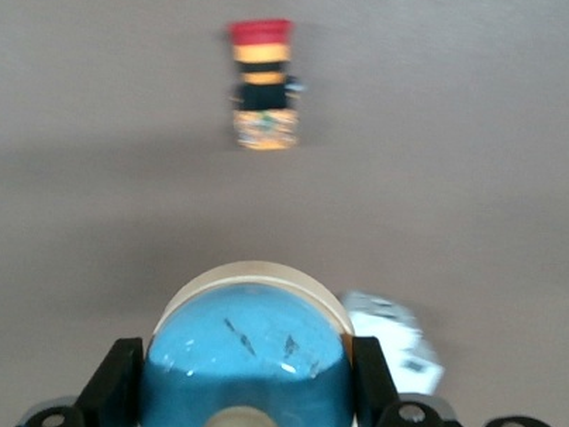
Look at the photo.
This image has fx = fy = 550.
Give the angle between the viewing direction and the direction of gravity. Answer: about 14 deg
